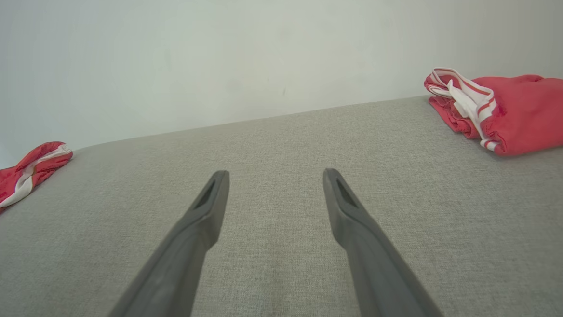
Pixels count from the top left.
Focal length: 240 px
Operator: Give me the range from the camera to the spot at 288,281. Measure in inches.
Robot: 6.5 inches
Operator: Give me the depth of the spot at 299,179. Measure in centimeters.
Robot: 25.4 centimeters
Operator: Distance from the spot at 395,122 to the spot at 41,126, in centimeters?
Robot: 104.9 centimeters
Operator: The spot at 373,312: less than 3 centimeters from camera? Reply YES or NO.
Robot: NO
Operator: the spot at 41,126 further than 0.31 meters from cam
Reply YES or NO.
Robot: YES
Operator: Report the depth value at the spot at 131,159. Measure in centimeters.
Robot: 39.4 centimeters
